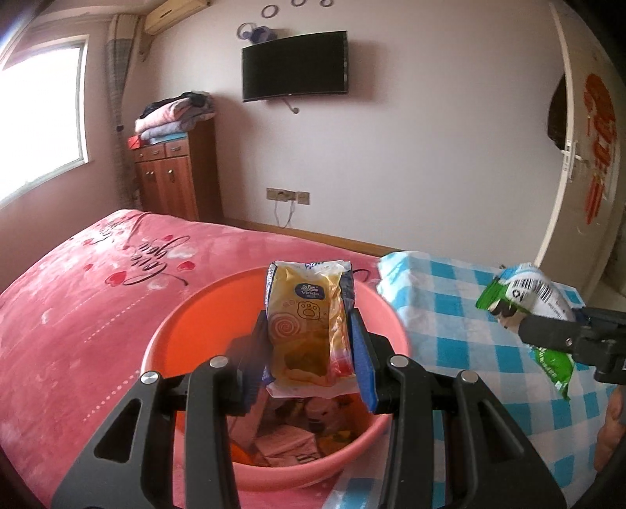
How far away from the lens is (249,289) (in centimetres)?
25.9

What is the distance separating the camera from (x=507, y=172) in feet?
3.356

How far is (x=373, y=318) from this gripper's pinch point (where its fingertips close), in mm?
107

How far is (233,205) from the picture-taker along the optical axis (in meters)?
1.941

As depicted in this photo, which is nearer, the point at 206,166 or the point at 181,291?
the point at 181,291

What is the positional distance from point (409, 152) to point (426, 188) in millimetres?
241

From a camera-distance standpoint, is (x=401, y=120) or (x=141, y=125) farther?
(x=141, y=125)

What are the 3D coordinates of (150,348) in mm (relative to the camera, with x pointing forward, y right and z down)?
(157, -132, 77)

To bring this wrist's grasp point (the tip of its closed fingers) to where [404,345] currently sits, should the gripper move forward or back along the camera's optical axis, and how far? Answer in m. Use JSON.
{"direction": "forward", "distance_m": 0.031}

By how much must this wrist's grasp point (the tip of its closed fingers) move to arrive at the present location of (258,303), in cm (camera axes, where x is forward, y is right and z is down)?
(13.8, -5.9, 2.0)

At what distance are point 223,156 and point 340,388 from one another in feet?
6.495

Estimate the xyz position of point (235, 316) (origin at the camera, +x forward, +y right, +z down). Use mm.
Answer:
(256, -83, 69)

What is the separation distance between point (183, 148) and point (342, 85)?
1.184 m

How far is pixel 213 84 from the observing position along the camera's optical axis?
142.4 centimetres

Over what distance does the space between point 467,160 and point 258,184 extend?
1.466 m

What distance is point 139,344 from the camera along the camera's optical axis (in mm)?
396

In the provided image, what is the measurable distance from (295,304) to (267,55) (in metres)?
1.679

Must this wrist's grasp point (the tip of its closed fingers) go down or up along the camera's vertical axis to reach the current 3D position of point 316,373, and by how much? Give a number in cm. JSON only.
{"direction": "down", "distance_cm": 2.1}

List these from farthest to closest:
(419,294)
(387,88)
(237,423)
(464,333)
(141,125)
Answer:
(141,125) → (387,88) → (419,294) → (464,333) → (237,423)

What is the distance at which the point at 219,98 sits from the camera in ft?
4.842

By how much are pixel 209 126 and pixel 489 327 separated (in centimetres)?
200.7

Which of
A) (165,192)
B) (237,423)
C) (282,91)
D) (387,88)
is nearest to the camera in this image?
(237,423)

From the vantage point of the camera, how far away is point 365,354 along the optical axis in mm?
84

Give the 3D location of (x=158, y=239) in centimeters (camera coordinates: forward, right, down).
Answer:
(79.0, -57.9, -6.2)

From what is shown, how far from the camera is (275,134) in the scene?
149.7cm

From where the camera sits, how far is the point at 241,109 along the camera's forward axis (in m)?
1.475

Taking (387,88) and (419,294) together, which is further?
(387,88)
